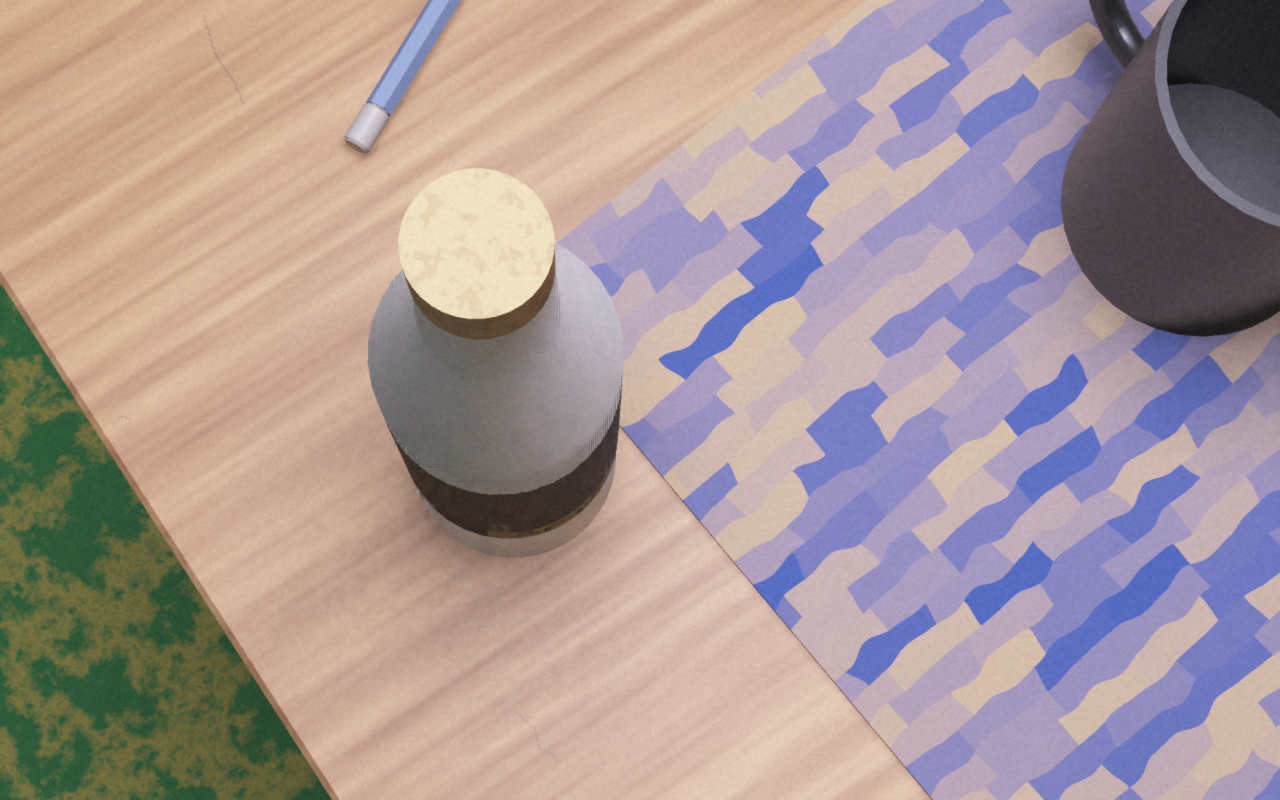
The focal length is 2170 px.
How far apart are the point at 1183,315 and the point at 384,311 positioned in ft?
0.841

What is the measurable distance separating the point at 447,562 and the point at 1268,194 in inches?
10.69

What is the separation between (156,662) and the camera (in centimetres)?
156.6

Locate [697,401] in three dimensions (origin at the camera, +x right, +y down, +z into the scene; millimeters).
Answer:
(17, 0, 646)

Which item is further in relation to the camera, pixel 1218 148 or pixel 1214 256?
pixel 1218 148

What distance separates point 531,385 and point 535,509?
0.288 ft

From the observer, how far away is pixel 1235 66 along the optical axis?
64.9cm

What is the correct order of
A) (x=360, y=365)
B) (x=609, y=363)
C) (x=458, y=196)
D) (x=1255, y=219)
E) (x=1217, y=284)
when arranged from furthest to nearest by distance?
(x=360, y=365) > (x=1217, y=284) > (x=1255, y=219) > (x=609, y=363) > (x=458, y=196)

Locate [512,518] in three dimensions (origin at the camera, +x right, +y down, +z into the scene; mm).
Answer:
(-33, 31, 563)

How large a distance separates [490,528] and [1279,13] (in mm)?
262

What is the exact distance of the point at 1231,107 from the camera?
665mm

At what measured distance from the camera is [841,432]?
64.5 cm

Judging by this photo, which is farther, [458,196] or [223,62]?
[223,62]

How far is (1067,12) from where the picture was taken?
674 mm

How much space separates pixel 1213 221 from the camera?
0.561 m

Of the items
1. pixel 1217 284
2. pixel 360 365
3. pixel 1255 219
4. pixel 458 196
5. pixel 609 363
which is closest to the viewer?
pixel 458 196

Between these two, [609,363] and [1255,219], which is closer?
[609,363]

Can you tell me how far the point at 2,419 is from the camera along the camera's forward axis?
5.248 ft

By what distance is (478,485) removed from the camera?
0.514 m

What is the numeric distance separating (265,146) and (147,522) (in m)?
0.972

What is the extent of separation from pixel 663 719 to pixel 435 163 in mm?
181

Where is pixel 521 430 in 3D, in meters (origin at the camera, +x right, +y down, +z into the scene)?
(-0.026, 0.007, 0.486)

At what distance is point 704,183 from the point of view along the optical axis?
66.0 centimetres
